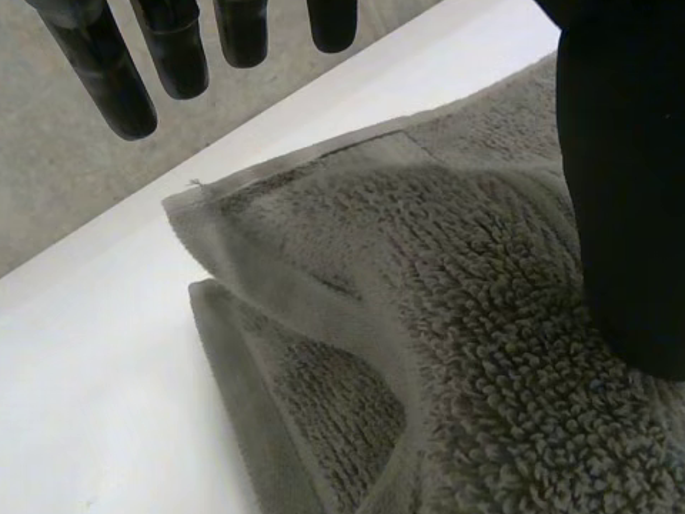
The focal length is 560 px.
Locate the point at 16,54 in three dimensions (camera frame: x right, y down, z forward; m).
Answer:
(-0.297, -0.184, 0.516)

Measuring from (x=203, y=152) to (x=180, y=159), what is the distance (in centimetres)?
2.6

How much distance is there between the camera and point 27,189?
0.553 metres

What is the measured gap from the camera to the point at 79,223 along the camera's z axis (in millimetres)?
577

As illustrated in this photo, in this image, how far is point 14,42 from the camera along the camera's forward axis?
0.512 meters

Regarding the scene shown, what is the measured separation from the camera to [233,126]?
598 mm

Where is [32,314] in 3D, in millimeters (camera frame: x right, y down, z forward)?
(-225, 42, 407)

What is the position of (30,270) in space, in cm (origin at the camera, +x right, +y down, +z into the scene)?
(-29.2, 1.3, 52.8)

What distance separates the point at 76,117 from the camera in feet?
1.798

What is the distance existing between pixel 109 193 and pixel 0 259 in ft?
0.408

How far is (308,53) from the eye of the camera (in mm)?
601

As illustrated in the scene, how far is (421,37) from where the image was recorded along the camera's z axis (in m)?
0.543

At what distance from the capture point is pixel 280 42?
588 millimetres

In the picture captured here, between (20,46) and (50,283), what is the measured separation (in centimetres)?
23.0

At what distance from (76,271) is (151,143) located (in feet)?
0.610

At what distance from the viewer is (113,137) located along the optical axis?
1.854 feet
